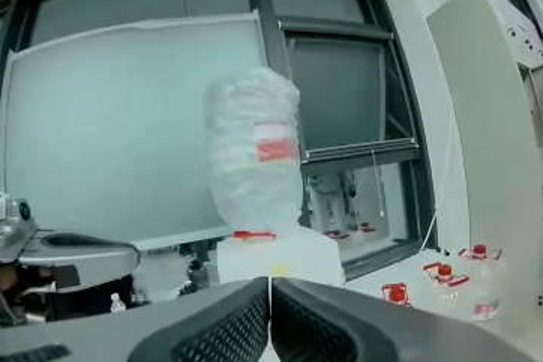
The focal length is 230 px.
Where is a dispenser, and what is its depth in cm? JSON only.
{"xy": [281, 254], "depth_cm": 52.6}
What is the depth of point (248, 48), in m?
1.275
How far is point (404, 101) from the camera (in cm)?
142.0
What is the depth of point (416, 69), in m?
1.328
